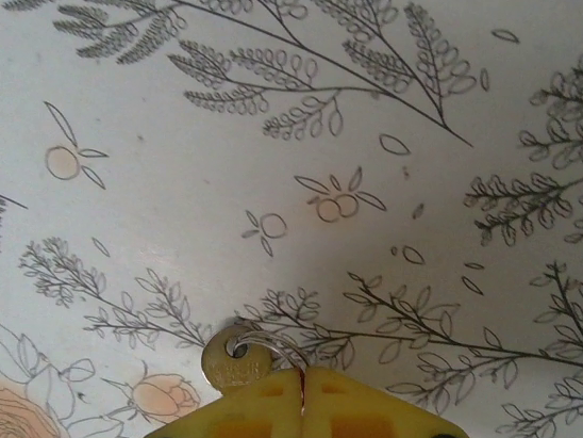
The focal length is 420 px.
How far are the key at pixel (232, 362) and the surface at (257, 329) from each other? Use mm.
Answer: 10 millimetres
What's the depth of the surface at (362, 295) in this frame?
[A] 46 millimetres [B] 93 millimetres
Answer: [B] 93 millimetres
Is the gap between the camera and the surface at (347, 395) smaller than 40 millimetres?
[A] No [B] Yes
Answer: [A] No
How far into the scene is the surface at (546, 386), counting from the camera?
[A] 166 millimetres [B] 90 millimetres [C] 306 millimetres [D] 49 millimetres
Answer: [B] 90 millimetres
